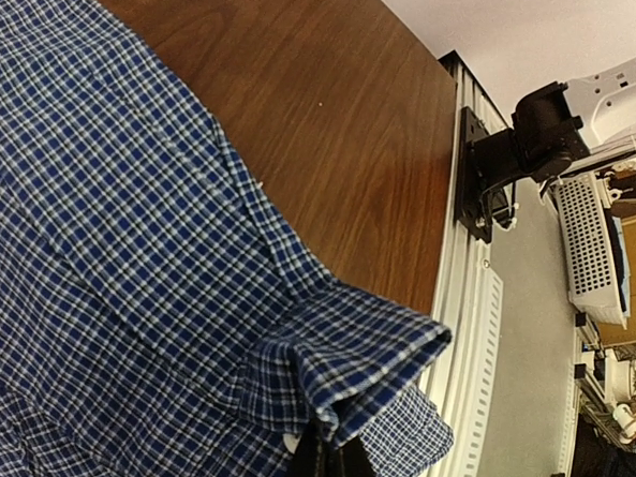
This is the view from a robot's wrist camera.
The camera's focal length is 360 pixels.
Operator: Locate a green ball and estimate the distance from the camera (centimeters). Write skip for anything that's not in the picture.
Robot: skip
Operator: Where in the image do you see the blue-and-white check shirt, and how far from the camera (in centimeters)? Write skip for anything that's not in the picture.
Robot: (102, 248), 14 cm
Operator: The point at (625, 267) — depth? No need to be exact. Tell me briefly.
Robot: Close to 65 cm.
